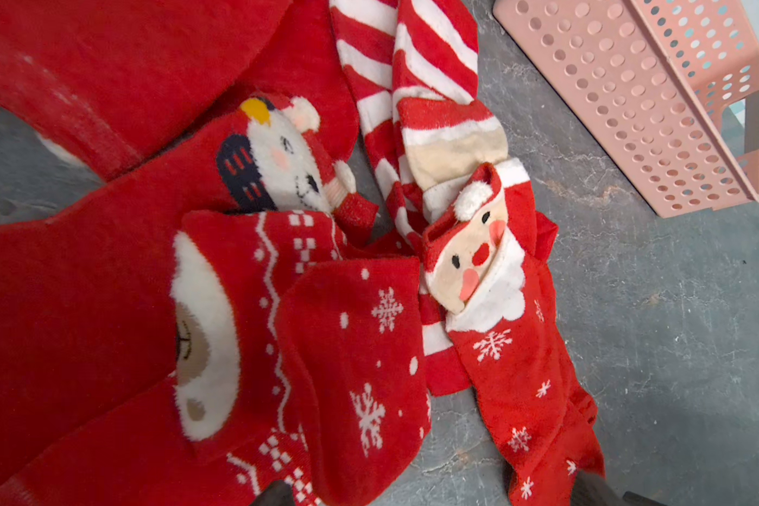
(1) Would the basket seen at (x=648, y=54) sit on the right once the photo is rotated through 180 degrees?
Solution: No.
(2) Could the gripper sweep through the whole left half of the photo and hit the basket seen at (x=648, y=54)?
Solution: No.
